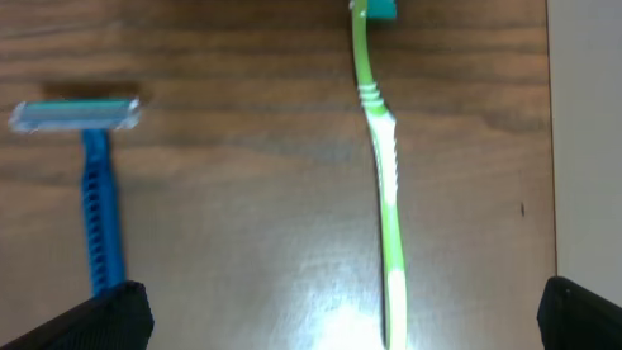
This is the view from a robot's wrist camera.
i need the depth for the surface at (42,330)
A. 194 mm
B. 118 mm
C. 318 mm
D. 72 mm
D.
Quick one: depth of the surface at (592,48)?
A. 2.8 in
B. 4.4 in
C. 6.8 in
C.
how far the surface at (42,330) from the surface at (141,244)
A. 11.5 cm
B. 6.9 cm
A.
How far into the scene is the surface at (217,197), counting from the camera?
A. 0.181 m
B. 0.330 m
A.
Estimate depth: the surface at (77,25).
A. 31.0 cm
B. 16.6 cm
B.
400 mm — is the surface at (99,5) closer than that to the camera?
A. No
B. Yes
B.
